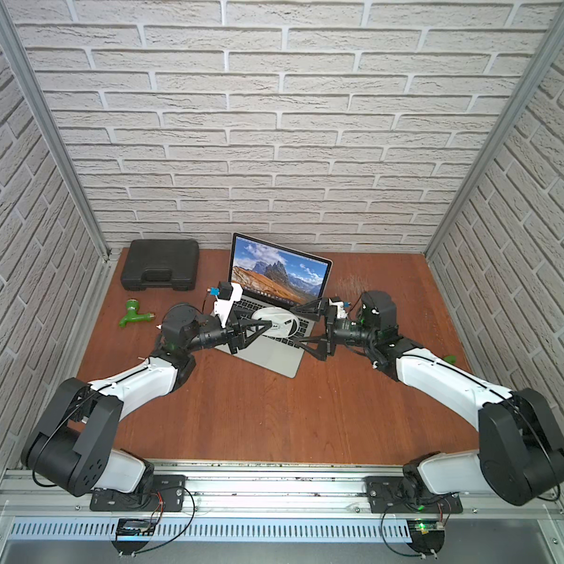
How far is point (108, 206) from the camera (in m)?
1.120
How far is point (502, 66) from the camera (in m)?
0.803
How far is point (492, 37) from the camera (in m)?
0.760
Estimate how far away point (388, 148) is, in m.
0.963
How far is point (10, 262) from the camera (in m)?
0.772
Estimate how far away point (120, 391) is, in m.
0.500
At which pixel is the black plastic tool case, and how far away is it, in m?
(149, 260), 1.131 m
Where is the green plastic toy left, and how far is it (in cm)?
(133, 314), 103.5 cm
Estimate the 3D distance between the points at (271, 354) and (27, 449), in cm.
62.9
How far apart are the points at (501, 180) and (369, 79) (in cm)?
45.9
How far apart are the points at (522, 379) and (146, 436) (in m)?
0.938
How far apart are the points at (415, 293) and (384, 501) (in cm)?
64.2
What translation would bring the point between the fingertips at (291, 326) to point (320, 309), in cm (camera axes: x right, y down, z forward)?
5.3, -4.6, -7.5
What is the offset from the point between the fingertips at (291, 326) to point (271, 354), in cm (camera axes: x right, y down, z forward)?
-3.6, 9.8, 16.5
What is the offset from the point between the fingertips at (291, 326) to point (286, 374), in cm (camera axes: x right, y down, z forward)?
0.4, 14.8, 13.0
